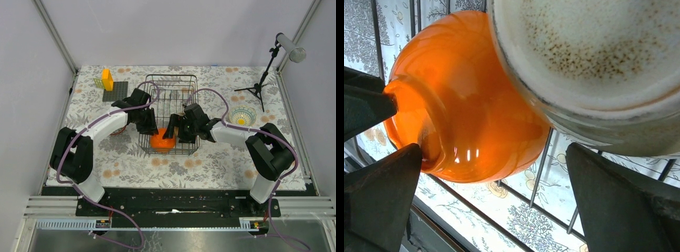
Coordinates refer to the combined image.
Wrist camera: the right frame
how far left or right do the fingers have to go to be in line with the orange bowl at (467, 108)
Left by 0.013 metres.
